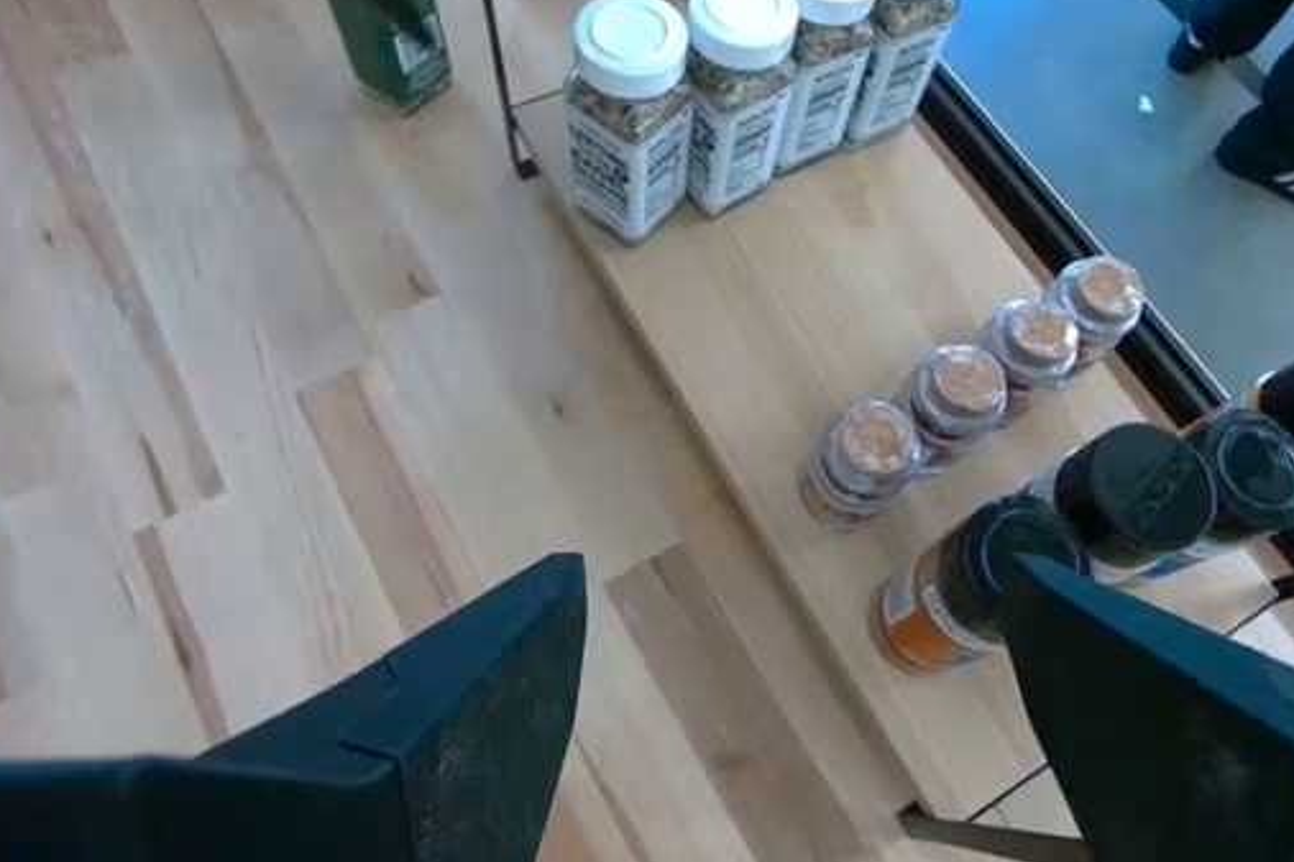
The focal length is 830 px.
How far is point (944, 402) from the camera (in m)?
0.334
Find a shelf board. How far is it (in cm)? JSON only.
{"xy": [794, 297], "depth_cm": 41.0}
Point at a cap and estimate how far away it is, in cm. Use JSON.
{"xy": [630, 24], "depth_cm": 32.2}
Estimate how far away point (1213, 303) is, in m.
1.489
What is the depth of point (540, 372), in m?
0.427
